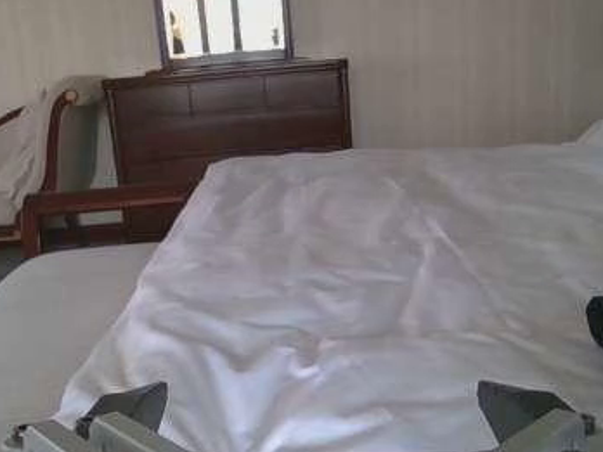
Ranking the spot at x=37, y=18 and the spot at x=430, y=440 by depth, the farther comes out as the spot at x=37, y=18.
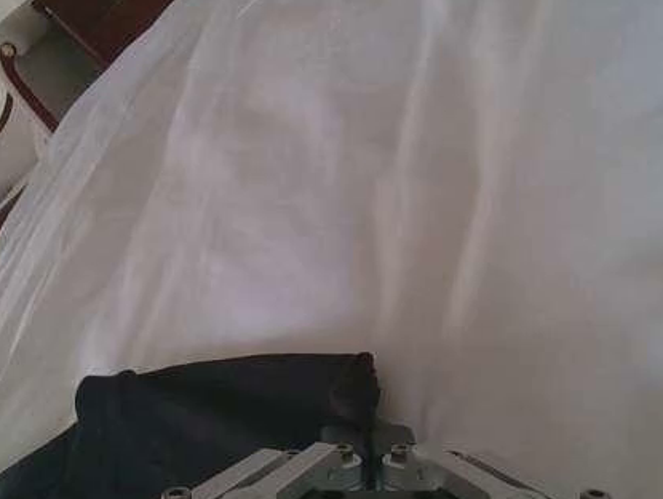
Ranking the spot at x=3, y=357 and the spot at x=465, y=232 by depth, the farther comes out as the spot at x=3, y=357.
